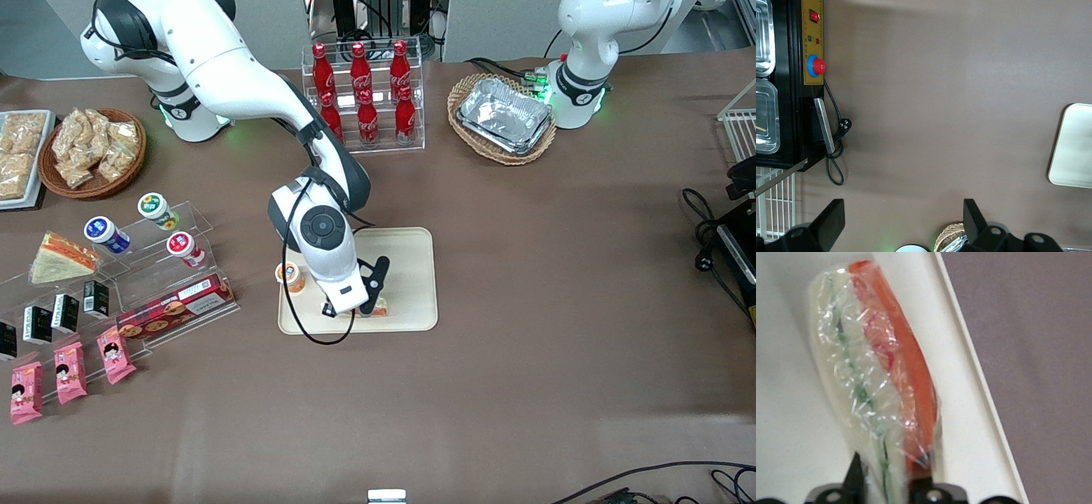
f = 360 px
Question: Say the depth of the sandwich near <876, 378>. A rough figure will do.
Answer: 14 cm.

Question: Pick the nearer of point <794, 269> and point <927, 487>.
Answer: Point <927, 487>.

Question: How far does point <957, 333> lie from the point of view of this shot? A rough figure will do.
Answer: 23 cm.

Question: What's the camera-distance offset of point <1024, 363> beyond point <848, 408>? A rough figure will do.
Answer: 9 cm.

